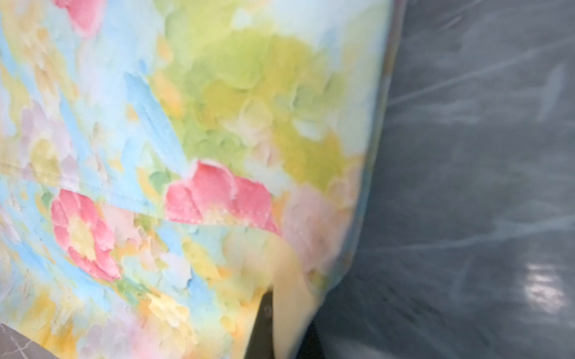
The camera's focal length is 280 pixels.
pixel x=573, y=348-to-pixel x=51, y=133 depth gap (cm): 5.3
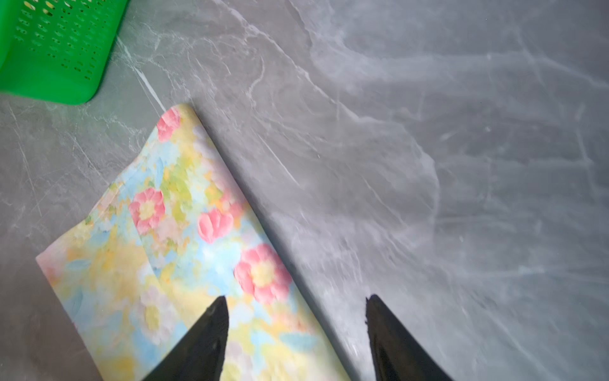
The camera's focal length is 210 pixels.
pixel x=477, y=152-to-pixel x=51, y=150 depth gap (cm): 12.1
